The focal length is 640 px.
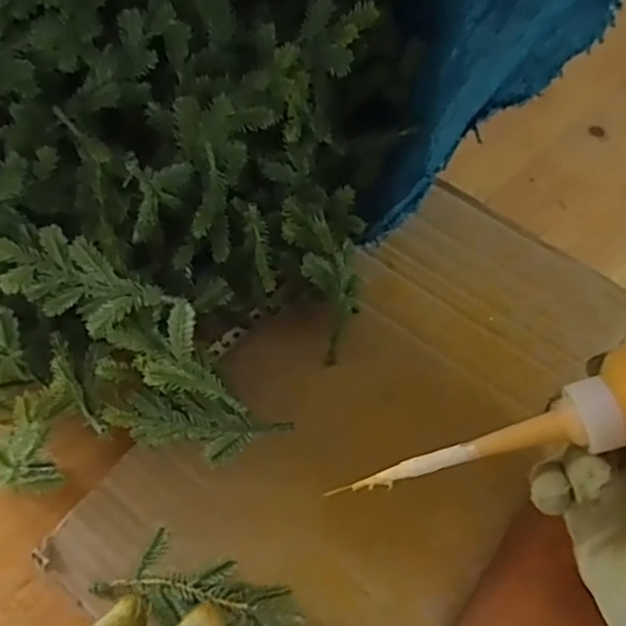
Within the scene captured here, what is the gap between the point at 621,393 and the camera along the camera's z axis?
0.27 meters

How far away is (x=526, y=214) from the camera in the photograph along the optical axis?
43.6cm

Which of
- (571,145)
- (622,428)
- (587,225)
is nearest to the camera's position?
(622,428)

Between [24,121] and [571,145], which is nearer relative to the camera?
[24,121]

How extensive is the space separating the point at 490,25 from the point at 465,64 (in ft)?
0.06

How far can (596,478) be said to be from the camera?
0.882 ft

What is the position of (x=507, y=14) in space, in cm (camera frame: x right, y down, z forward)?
(8.8, -13.7, 30.3)

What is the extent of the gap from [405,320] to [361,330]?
0.03 m

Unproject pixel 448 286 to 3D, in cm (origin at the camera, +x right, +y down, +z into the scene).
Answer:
(8.1, -1.6, 39.6)

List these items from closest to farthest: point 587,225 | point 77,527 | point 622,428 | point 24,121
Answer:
point 622,428, point 77,527, point 24,121, point 587,225

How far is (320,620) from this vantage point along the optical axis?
288 millimetres

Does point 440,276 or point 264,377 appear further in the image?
point 440,276

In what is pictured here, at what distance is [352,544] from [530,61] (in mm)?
246

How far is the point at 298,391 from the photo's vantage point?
1.141 feet

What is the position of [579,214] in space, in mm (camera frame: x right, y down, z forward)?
(173, -64, 436)

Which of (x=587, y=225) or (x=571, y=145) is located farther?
(x=571, y=145)

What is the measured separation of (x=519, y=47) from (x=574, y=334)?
6.51 inches

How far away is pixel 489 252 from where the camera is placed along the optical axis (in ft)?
1.34

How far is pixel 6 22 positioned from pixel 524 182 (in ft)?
1.11

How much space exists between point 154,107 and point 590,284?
27.4 cm

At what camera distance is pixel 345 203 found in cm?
35.3

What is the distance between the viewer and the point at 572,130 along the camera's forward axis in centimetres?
49.4

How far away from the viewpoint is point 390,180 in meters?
0.38
